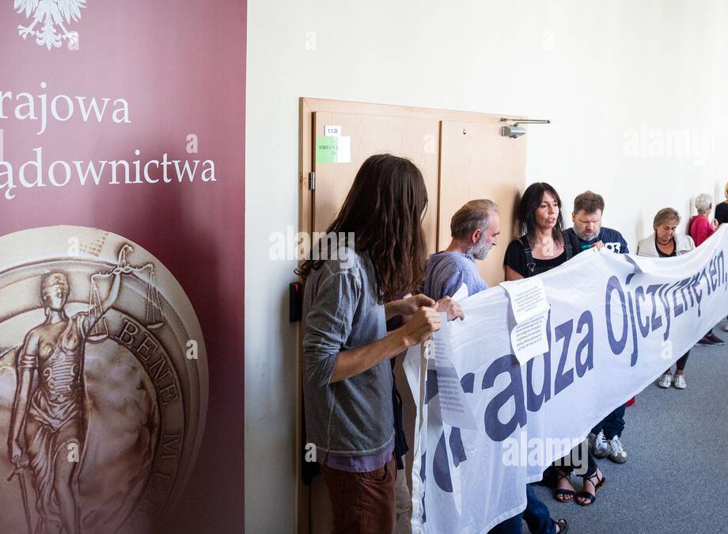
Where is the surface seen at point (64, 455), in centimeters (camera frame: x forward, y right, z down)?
(190, -77, 48)

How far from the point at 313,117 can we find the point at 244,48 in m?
0.38

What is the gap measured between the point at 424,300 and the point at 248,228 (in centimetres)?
61

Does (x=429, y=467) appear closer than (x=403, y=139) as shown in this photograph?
Yes

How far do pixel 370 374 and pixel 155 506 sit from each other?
0.74 metres

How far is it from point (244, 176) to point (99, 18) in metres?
0.67

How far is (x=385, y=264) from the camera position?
2.09m

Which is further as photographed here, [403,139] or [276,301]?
[403,139]

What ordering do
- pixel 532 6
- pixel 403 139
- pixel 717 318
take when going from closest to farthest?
pixel 403 139, pixel 532 6, pixel 717 318

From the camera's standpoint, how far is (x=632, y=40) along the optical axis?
5.57 m

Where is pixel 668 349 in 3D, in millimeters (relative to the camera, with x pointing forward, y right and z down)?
(4072, 1572, 427)

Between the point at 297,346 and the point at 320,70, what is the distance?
970 millimetres

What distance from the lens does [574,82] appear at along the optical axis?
473 centimetres

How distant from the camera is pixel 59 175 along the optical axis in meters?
1.85

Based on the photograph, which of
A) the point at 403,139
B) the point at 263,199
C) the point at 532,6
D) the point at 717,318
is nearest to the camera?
the point at 263,199

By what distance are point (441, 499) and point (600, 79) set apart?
3.54m

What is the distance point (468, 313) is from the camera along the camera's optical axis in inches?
97.3

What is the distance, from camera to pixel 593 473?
12.2 ft

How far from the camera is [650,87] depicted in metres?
6.03

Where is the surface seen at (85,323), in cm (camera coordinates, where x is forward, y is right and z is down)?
(193, -72, 15)

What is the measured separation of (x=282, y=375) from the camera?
8.69ft

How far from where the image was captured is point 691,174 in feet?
24.4
